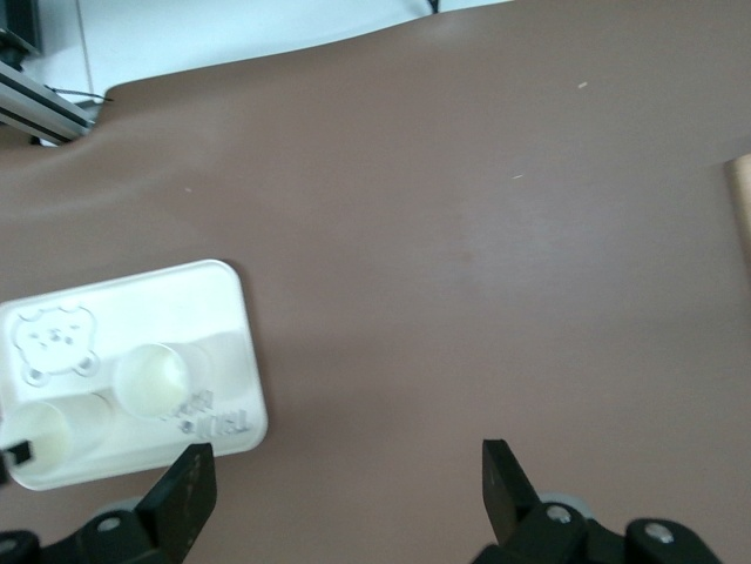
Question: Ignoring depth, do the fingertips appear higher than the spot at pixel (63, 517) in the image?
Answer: Yes.

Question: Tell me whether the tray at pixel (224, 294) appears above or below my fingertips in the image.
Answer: Above.

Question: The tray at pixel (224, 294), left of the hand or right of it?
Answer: Left.

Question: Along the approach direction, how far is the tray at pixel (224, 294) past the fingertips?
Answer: 365 mm.

